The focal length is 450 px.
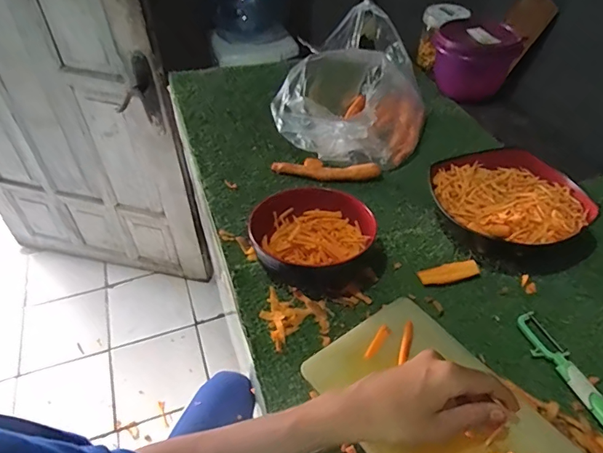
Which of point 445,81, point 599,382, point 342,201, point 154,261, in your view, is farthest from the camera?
point 154,261

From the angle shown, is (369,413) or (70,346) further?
(70,346)

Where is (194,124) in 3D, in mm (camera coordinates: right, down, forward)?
(-186, -178, 791)

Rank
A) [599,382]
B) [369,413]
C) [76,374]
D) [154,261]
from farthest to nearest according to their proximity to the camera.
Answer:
[154,261], [76,374], [599,382], [369,413]

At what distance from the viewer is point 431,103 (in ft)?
2.686

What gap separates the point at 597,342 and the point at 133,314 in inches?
67.09

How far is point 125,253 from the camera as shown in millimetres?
2019

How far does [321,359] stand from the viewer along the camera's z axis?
455mm

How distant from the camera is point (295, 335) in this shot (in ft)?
1.568

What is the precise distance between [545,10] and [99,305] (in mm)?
1981

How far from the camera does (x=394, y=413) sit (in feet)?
1.116

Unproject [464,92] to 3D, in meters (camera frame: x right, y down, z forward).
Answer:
(0.303, -0.250, 0.837)

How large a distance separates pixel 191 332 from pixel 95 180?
666mm

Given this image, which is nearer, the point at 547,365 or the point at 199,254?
the point at 547,365

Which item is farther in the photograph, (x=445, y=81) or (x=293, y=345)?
(x=445, y=81)

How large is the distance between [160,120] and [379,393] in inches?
45.91

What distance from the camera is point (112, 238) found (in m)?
1.952

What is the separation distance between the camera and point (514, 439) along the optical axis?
0.390 m

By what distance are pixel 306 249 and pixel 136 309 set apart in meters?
1.527

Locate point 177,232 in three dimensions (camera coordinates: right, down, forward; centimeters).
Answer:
(-47.1, 2.5, 172.6)

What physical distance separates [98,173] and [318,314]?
1393mm

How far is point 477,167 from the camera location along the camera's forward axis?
61.8 cm

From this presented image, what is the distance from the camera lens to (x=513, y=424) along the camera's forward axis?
0.398 m
